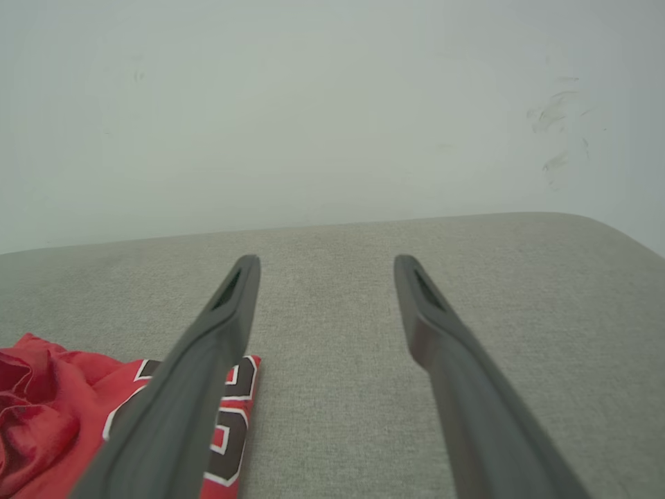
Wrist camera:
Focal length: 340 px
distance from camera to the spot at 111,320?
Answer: Around 33.8 centimetres.
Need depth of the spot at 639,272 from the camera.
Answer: Around 34.7 centimetres.
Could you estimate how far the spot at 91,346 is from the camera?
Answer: Around 30.6 centimetres.
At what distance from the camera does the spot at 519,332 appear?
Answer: Around 28.0 centimetres.
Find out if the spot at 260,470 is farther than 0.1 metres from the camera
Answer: Yep.
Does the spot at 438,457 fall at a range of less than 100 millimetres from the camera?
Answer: Nope.
